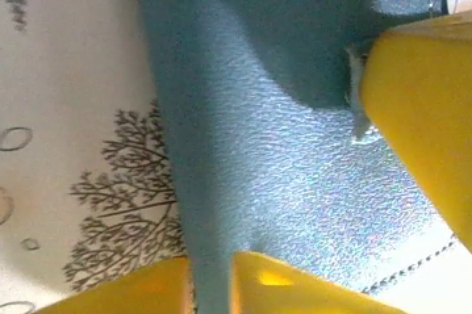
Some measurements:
1. What planar nudge makes the fingers point straight at the teal holder at pixel [276, 13] (centimetres)? Reply in plain English.
Centering the claw on the teal holder at pixel [276, 13] means moving it 1.2 centimetres to the right and 4.3 centimetres up.
2. how much further forward from fingertips to the teal holder at pixel [276, 13]
Give it in centimetres. Reply in plain English.
Counting only the direction the gripper points, the teal holder at pixel [276, 13] is ahead of the jaw tips by 2.5 centimetres.
